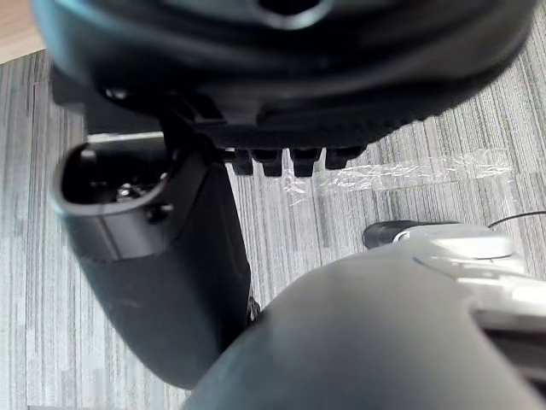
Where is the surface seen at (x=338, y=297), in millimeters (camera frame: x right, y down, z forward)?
(24, 35, 102)

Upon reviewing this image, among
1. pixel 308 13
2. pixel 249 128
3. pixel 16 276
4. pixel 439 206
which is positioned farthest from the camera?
pixel 16 276

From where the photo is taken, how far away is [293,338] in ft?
0.27

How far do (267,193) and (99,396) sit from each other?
0.62 metres

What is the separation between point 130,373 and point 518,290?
724 millimetres

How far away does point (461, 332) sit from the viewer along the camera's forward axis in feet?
0.30

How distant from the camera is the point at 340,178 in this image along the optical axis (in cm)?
53.5

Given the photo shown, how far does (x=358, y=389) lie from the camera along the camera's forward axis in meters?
0.06

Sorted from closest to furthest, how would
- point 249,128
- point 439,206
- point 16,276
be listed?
point 249,128 < point 439,206 < point 16,276

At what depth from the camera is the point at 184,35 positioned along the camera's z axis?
1.59 inches

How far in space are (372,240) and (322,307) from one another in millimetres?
420

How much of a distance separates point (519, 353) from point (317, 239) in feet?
1.43

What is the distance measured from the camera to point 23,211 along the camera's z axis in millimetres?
709

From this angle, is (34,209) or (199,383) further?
(34,209)

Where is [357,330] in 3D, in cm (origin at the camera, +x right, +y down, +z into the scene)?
(2.6, 4.1, 8.5)

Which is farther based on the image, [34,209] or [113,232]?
[34,209]

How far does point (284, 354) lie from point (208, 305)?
3.2 cm

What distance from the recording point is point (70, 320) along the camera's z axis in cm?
63.5

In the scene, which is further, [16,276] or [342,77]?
[16,276]

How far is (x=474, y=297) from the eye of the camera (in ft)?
0.34

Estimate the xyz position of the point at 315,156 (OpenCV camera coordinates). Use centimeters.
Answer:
(1.6, -2.2, 11.3)

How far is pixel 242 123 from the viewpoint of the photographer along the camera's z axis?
2.37 inches

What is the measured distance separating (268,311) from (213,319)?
36 mm
